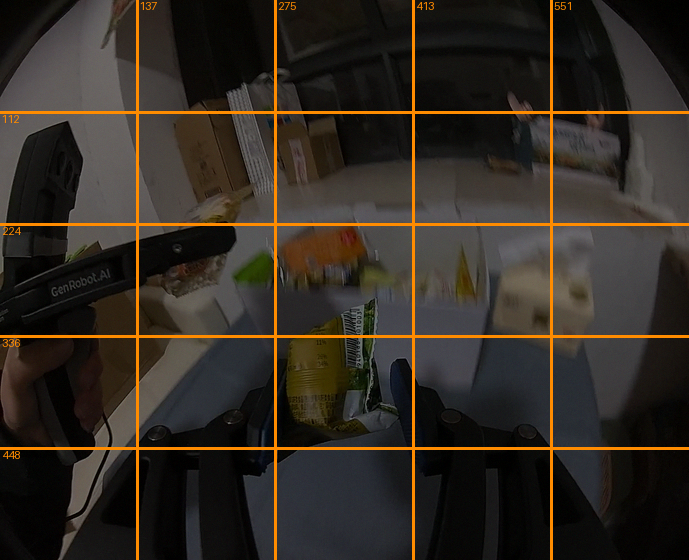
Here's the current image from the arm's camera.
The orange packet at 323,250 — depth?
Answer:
374 millimetres
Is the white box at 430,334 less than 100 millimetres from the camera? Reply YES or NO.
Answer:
NO
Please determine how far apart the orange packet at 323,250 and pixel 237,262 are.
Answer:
398 millimetres
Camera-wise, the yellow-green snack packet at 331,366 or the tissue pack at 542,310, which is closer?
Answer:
the yellow-green snack packet
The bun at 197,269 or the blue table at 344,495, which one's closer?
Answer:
the bun
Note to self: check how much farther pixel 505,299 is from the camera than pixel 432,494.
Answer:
103 millimetres
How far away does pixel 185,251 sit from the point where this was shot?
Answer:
119 millimetres
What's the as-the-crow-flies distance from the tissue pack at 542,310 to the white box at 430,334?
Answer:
158 millimetres
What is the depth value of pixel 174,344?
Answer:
872 millimetres
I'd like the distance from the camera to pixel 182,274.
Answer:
139 millimetres
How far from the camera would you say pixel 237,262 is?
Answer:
680 millimetres
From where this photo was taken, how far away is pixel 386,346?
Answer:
265 millimetres
